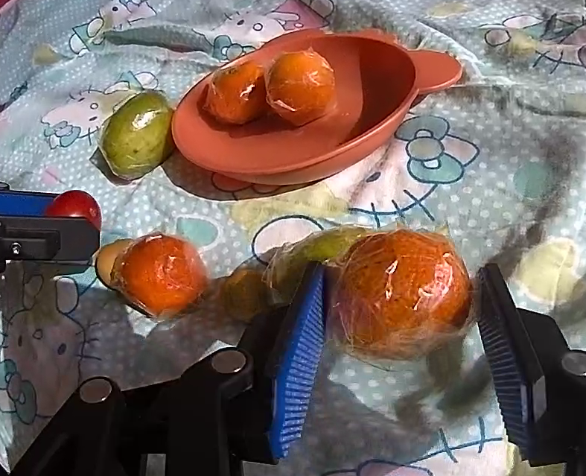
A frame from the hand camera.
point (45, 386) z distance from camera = 20.2 centimetres
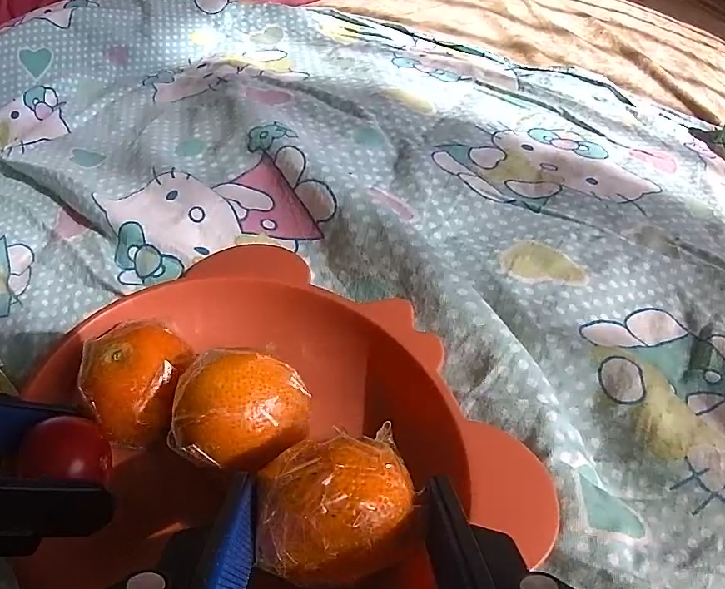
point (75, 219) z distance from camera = 23.8 centimetres
